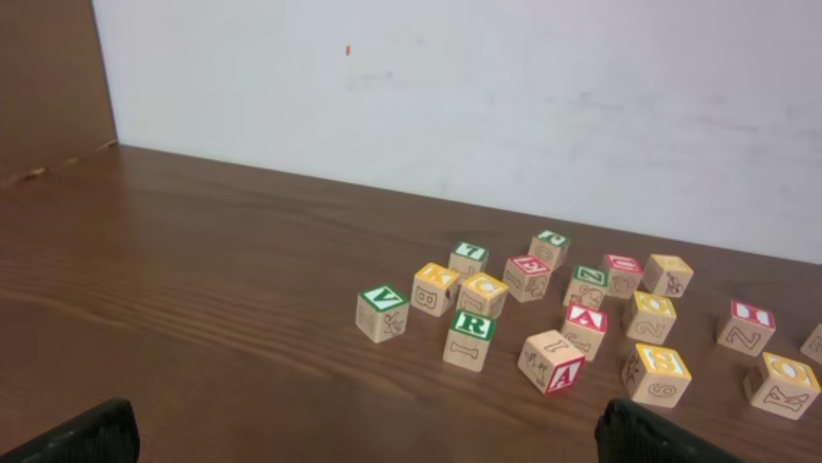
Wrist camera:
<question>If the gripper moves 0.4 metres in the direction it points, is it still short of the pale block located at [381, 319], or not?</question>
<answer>no</answer>
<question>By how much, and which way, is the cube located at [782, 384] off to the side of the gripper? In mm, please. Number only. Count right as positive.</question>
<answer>292</answer>
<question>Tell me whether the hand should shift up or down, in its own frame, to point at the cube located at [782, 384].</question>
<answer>down</answer>
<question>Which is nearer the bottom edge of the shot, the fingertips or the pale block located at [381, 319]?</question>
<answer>the fingertips</answer>
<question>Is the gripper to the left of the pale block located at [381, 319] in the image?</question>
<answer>yes</answer>
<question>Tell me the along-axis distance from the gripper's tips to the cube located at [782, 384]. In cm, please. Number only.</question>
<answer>18.2</answer>
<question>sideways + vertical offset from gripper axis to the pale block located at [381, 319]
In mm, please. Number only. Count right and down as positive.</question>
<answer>13, 124</answer>
